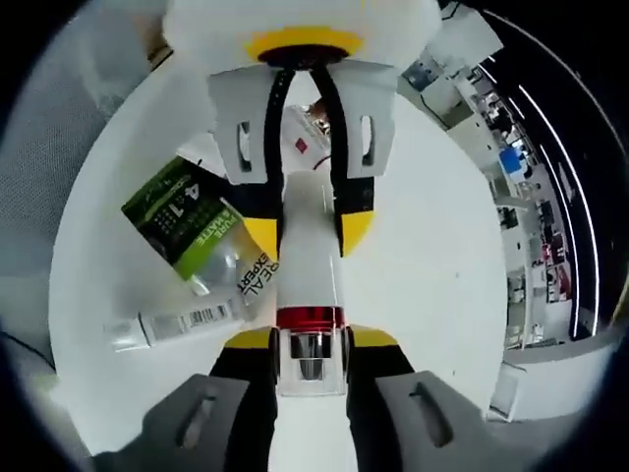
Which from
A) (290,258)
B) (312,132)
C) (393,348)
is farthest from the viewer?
(312,132)

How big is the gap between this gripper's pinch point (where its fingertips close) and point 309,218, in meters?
0.068

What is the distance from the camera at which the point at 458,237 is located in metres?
0.360

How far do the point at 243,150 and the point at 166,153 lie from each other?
0.432 feet

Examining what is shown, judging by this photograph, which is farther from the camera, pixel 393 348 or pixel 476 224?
pixel 476 224

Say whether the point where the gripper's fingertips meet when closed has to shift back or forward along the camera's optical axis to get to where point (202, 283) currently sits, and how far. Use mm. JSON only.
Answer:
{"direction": "forward", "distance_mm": 23}

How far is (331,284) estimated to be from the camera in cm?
11.6

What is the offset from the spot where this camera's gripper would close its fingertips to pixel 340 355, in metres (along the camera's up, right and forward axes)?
(-0.006, 0.003, -0.034)

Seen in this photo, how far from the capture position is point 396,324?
23.0 centimetres

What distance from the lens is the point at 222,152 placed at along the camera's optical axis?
9.5cm

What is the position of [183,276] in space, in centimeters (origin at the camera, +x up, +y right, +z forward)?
(-3.3, -10.6, 14.5)

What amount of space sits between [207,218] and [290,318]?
0.371 ft

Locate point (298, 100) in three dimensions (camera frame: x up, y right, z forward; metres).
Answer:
(0.198, -0.020, 0.256)

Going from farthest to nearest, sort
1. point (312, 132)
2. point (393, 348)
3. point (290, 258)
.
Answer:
point (312, 132), point (290, 258), point (393, 348)

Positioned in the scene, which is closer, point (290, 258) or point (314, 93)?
point (290, 258)

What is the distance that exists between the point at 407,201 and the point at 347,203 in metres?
0.224

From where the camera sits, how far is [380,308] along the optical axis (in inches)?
8.85

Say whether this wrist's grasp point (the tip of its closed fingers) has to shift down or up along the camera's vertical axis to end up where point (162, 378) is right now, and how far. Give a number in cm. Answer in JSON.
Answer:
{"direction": "down", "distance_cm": 6.7}

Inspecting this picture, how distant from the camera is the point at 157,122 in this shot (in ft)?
0.524

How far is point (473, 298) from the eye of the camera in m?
0.349

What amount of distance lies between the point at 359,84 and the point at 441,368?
1.342 feet

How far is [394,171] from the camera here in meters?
0.304

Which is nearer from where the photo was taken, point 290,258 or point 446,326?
point 290,258

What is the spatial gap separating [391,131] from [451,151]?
1.948ft

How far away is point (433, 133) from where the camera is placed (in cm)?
46.3

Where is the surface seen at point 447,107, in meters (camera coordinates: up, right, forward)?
(2.079, 2.190, 2.334)

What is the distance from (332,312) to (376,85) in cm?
11.8
